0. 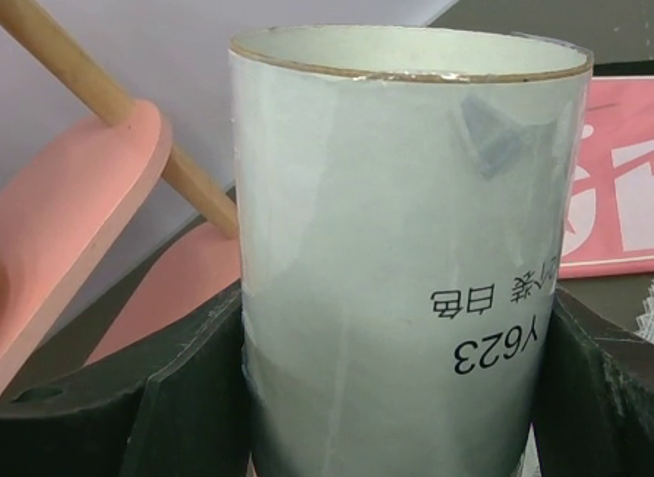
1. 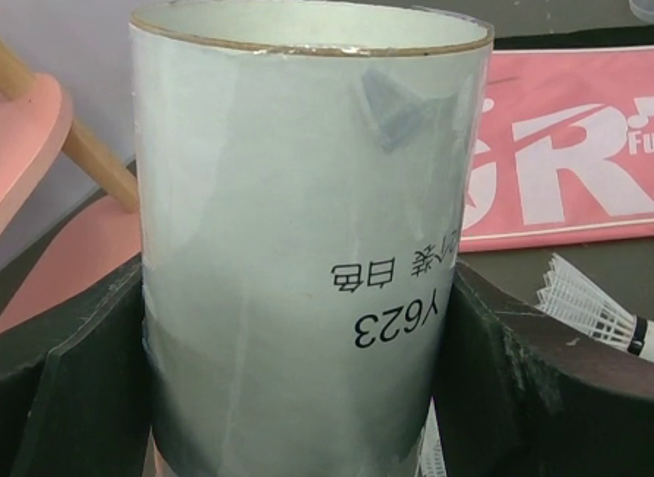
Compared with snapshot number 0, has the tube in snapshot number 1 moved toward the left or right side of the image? left
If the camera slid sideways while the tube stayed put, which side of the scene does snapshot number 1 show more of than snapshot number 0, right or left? right
